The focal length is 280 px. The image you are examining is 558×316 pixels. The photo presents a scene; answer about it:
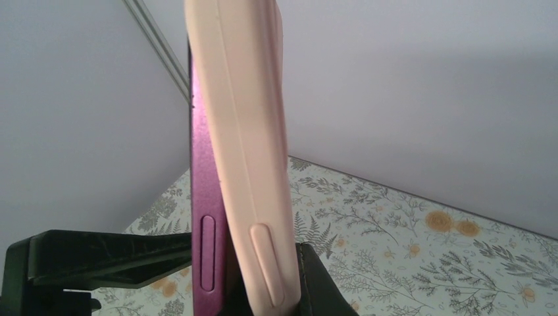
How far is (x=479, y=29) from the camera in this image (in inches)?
10.93

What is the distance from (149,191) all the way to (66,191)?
19.0cm

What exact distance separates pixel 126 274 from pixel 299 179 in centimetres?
49.8

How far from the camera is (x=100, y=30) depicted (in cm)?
60.0

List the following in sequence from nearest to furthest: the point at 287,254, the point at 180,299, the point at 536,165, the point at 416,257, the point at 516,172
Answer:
the point at 287,254 < the point at 536,165 < the point at 516,172 < the point at 416,257 < the point at 180,299

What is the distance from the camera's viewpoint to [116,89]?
0.65 m

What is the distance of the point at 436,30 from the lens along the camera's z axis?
302mm

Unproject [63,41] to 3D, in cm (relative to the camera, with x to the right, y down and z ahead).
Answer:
(-43.3, -23.8, 55.9)

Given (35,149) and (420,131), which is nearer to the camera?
(420,131)

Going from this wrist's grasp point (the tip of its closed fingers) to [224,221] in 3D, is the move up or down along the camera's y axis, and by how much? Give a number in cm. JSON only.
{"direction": "up", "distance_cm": 2.2}

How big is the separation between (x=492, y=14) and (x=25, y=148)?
2.545ft

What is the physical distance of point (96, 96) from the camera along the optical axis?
2.054 feet

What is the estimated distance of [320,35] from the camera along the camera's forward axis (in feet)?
1.31

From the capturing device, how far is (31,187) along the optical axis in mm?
581

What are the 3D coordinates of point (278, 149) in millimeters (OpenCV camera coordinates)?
(0, -2, 48)

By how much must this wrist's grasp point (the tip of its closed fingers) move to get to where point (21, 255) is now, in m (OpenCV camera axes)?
(-0.105, 0.004, 0.017)

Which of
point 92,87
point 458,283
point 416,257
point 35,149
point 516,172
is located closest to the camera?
point 516,172

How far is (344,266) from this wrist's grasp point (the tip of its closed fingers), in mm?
402

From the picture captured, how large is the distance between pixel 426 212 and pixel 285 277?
0.49 metres

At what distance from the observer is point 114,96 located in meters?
0.65

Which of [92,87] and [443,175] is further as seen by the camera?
[92,87]

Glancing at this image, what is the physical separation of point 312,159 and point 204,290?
1.956 feet

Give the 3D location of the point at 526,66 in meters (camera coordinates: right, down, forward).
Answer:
(0.242, -0.092, 0.276)

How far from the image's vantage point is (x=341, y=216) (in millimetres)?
525

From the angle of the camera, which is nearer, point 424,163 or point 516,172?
point 516,172

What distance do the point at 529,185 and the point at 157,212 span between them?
0.72m

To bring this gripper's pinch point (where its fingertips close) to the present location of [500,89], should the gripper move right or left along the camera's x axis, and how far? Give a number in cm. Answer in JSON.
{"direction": "right", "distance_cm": 23.8}
